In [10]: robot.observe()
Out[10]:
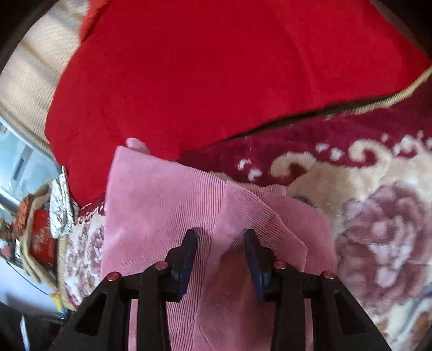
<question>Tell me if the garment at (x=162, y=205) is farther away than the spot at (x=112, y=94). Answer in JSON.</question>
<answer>{"value": false}</answer>
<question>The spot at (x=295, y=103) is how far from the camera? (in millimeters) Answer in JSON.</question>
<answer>{"value_mm": 213}</answer>
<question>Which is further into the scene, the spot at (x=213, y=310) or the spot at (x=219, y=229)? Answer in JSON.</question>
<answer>{"value": "spot at (x=219, y=229)"}</answer>
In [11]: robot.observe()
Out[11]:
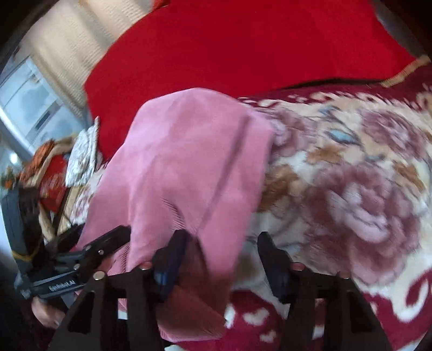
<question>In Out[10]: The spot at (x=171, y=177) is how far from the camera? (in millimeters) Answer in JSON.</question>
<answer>{"value_mm": 139}</answer>
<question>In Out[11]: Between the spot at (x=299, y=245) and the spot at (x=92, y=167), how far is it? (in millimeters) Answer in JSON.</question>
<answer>{"value_mm": 878}</answer>
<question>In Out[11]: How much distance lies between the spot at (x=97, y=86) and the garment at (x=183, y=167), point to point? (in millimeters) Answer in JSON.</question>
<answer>{"value_mm": 906}</answer>
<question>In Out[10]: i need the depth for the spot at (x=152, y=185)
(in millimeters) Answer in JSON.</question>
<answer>{"value_mm": 142}</answer>
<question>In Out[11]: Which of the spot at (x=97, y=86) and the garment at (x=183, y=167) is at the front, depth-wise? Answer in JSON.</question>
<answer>{"value": "garment at (x=183, y=167)"}</answer>
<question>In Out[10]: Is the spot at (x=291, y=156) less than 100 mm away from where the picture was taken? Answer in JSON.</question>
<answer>{"value": false}</answer>
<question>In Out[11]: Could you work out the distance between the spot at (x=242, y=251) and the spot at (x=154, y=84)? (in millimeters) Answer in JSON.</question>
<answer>{"value_mm": 575}</answer>
